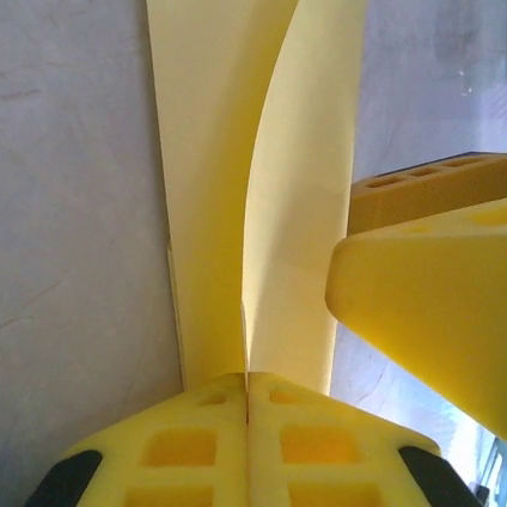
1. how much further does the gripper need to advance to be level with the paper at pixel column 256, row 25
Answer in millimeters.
33 millimeters
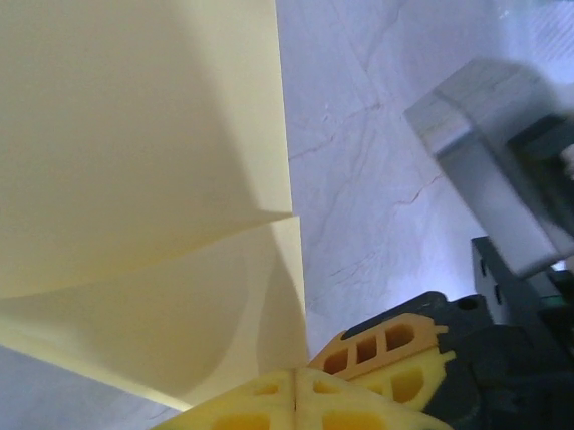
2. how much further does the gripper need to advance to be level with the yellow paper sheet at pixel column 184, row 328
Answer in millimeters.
18 millimeters
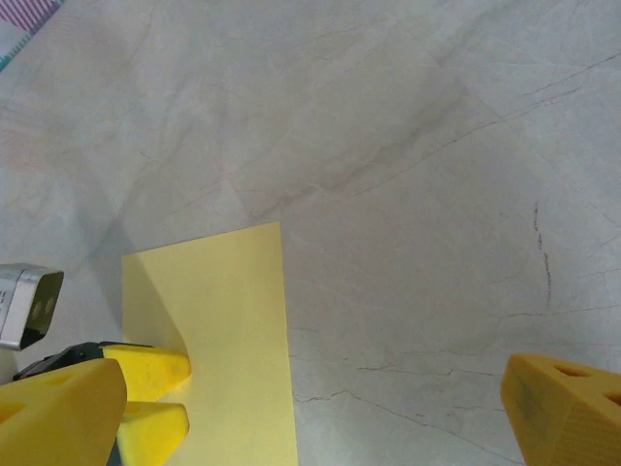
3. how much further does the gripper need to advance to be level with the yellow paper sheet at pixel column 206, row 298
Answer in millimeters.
166 millimeters
